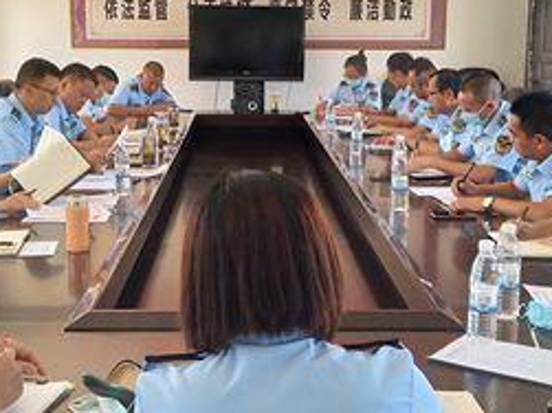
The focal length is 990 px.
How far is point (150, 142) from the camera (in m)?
5.003
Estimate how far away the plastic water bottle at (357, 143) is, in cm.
552.3
